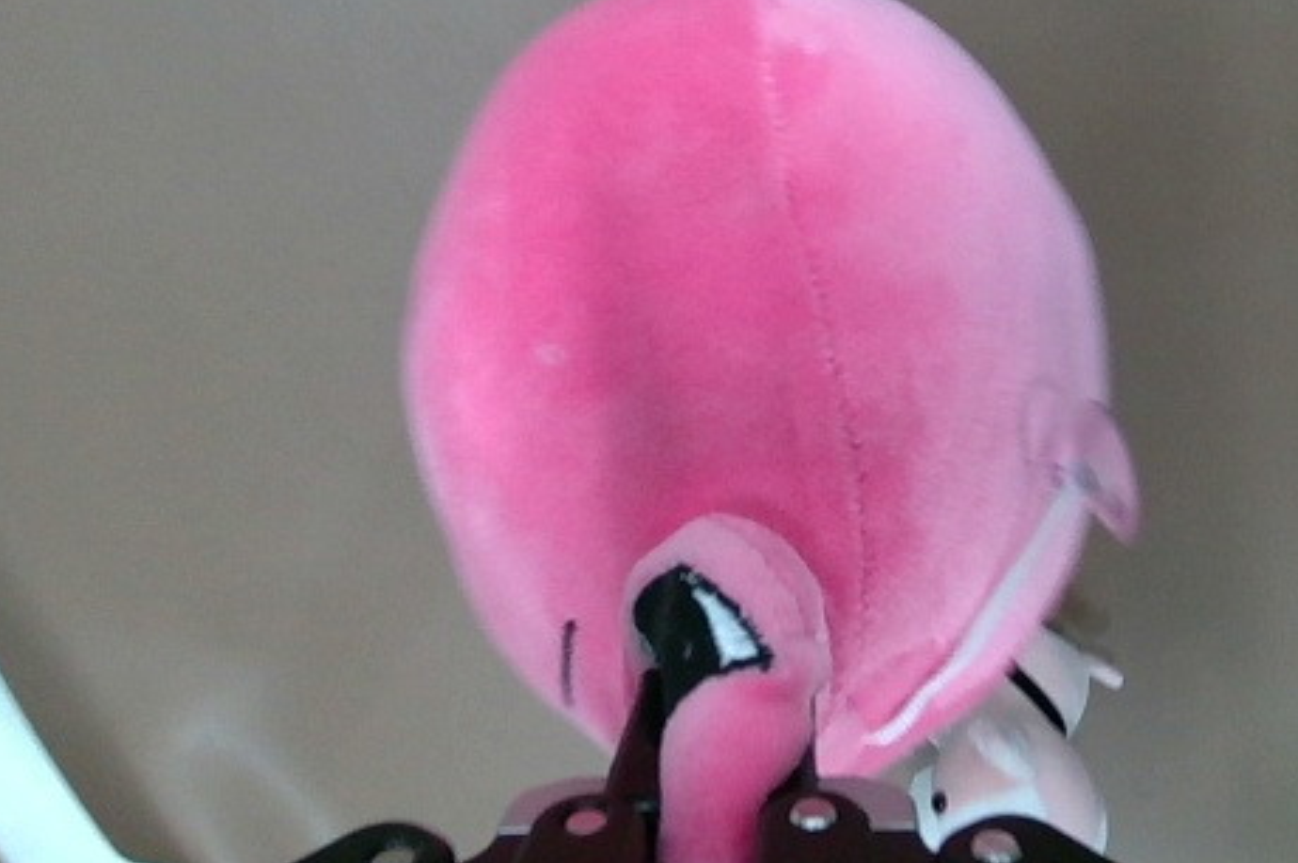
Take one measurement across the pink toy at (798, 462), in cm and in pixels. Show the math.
Real span ≈ 14.3 cm
Opposite edges: (586, 7), (927, 738)
Span in pixels = √((927 - 586)² + (738 - 7)²) = 807 px
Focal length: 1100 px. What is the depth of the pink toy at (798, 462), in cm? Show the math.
Depth = focal length × real span / span in pixels = 1100 × 14.3 / 807 = 19.5 cm
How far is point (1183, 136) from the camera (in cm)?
62.0
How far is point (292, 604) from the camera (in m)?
0.65
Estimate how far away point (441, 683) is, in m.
0.69
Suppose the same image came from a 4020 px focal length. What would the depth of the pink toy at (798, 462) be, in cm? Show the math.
Depth = focal length × real span / span in pixels = 4020 × 14.3 / 807 = 71.2 cm
